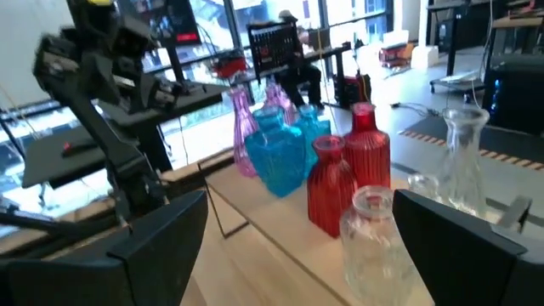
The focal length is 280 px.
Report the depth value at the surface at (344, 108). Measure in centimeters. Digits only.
334.4
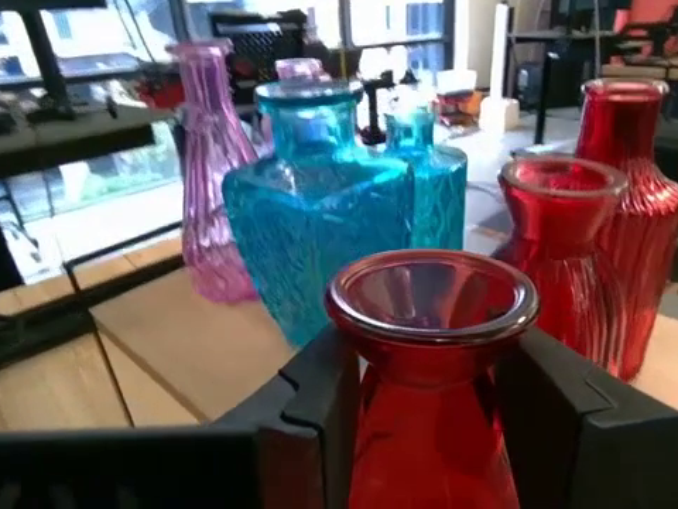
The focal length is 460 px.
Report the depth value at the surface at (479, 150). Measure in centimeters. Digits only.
383.3
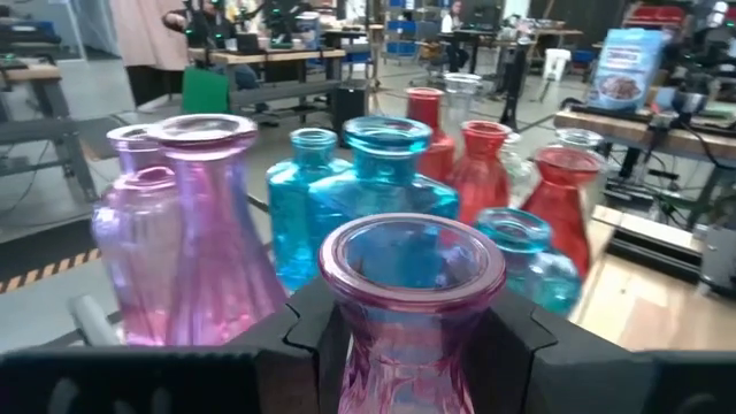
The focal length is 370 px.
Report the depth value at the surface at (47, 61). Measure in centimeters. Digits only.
223.4
